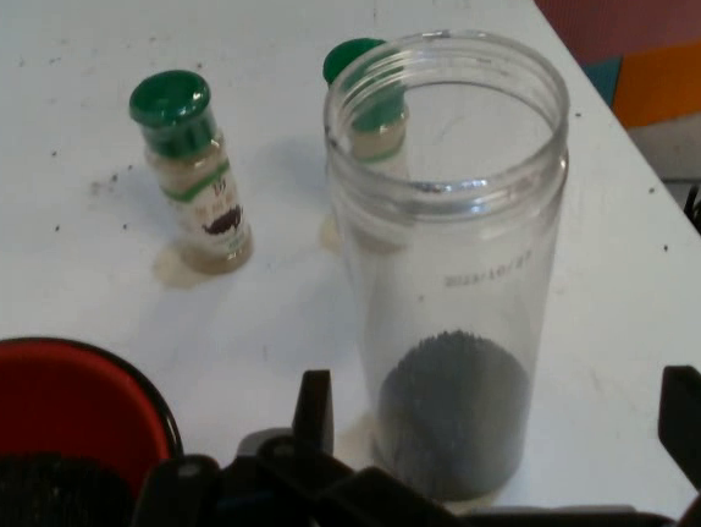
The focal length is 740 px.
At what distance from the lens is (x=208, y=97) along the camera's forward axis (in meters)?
0.331

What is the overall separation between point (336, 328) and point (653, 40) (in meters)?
0.916

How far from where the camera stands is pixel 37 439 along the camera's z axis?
32.2cm

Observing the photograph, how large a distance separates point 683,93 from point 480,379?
110.3 centimetres

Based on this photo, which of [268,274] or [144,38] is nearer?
[268,274]

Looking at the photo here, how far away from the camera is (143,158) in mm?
459

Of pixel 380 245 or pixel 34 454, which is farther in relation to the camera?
pixel 34 454

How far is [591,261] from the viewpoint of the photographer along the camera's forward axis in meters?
0.369

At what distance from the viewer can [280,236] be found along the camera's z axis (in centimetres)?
40.5

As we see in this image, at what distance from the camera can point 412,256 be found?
184 mm

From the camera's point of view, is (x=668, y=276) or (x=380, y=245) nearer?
(x=380, y=245)

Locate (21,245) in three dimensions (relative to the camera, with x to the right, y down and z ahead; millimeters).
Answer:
(-186, -10, 422)

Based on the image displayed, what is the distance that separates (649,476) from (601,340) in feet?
0.215

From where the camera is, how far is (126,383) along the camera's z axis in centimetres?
28.3

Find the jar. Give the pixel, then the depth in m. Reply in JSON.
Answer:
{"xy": [452, 264], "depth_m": 0.184}

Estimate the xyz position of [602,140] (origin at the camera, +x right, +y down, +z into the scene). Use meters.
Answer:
(0.144, -0.070, 0.423)

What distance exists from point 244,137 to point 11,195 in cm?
14.4

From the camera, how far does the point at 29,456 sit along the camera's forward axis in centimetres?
32.2

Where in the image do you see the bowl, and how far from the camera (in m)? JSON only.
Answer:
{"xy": [55, 396], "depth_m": 0.308}
